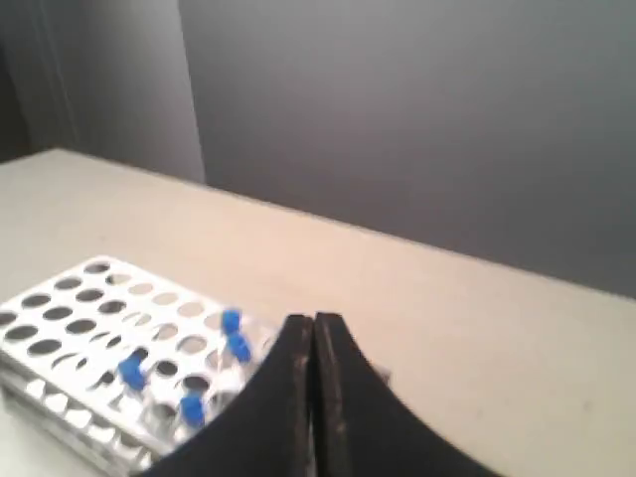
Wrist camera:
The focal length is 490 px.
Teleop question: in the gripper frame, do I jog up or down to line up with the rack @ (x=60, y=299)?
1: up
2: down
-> 2
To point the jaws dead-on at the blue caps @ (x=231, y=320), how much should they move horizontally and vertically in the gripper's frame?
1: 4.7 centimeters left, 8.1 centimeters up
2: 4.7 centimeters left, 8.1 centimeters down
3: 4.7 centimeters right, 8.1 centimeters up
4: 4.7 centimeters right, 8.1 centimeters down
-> 2
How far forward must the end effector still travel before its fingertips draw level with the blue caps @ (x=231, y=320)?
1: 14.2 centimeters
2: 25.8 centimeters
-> 1
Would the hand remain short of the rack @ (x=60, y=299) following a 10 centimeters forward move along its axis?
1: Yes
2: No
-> 1
